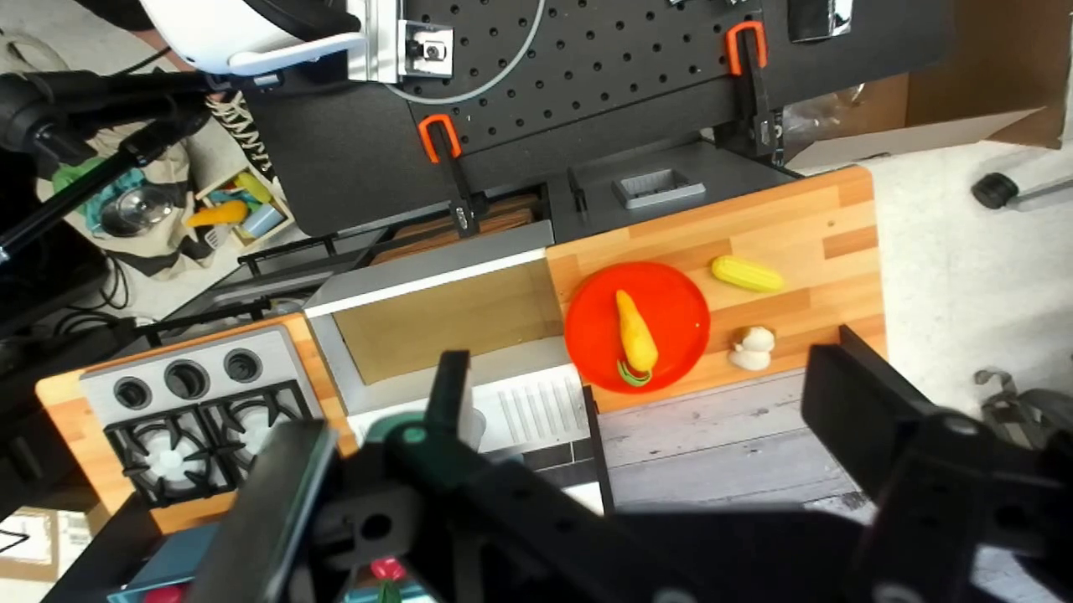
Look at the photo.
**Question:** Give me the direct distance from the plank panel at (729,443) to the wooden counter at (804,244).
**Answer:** 26.3 cm

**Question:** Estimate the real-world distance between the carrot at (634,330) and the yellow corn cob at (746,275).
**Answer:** 15.1 cm

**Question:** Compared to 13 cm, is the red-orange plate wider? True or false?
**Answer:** true

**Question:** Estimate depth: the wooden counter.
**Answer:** 76.3 cm

